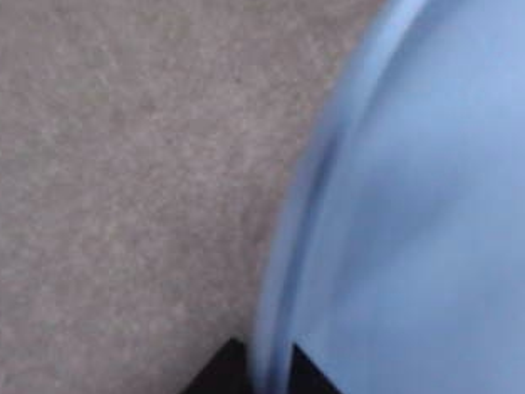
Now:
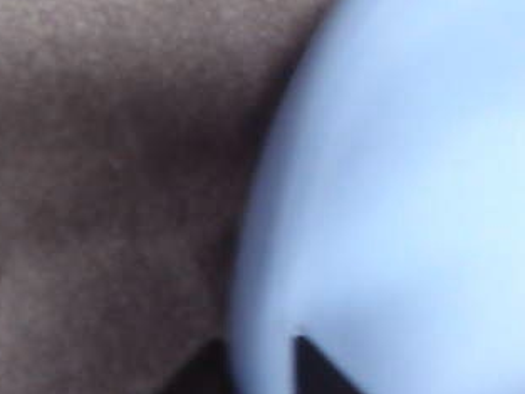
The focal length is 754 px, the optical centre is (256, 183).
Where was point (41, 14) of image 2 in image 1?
out of view
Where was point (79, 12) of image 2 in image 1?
out of view
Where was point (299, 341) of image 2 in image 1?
on the gripper
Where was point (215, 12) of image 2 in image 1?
out of view
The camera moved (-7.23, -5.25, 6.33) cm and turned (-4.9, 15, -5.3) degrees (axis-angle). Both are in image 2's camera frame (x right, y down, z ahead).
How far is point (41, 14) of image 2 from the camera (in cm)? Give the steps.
Same point in image 1: out of view, so can't triangulate
Depth by eye ≈ 13.0 cm
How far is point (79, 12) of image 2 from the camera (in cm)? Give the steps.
Same point in image 1: out of view, so can't triangulate
Depth by eye ≈ 13.2 cm
